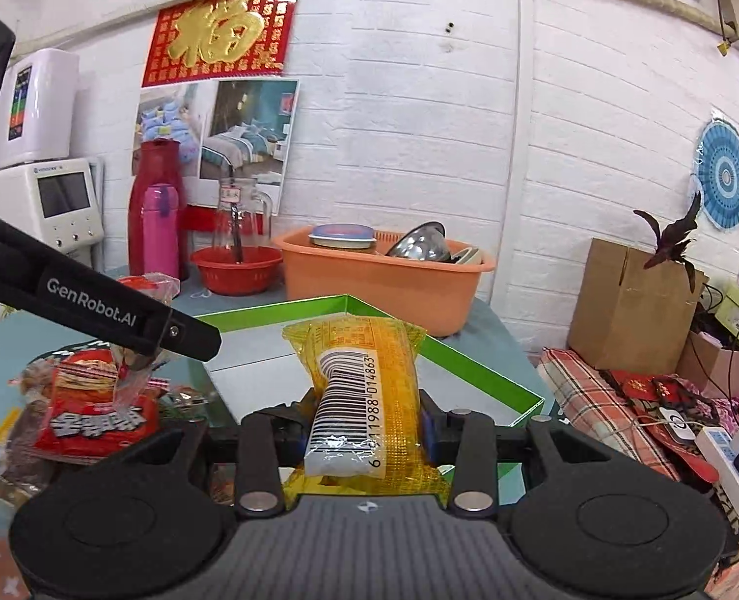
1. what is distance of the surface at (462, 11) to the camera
54.4 cm.
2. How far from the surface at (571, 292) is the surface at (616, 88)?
That's roughly 45.5 cm.
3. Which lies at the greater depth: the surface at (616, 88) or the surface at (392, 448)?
I'd go with the surface at (616, 88).
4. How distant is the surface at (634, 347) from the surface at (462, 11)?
Roughly 72.1 cm in a straight line.
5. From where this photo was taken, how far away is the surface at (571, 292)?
Roughly 65.8 cm.
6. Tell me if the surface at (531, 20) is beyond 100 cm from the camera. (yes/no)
No.
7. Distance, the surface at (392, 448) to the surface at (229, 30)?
It comes to 87.2 cm.
